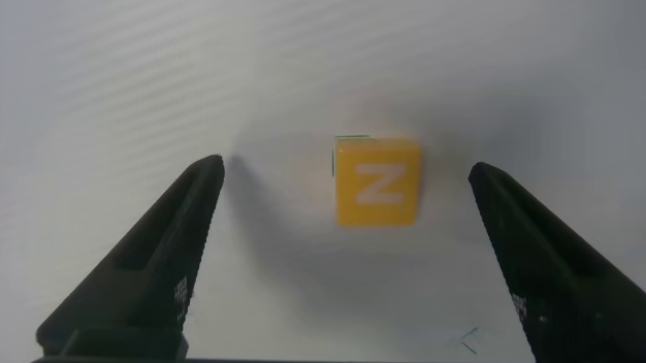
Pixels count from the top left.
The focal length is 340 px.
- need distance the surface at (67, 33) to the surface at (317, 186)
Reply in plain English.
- Approximately 10.4cm.
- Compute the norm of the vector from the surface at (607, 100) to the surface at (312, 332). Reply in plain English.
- Roughly 15.4cm.
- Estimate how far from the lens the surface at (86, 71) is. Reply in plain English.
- I'd say 12.0cm.
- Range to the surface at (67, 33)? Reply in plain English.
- 11.5cm, roughly.
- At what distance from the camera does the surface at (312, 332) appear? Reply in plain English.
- It's 16.1cm away.
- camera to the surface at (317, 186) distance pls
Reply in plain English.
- The depth is 13.4cm.
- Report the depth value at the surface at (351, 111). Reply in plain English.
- Its depth is about 12.3cm.
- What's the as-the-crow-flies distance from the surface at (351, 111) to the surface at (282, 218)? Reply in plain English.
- Best guess: 5.2cm.
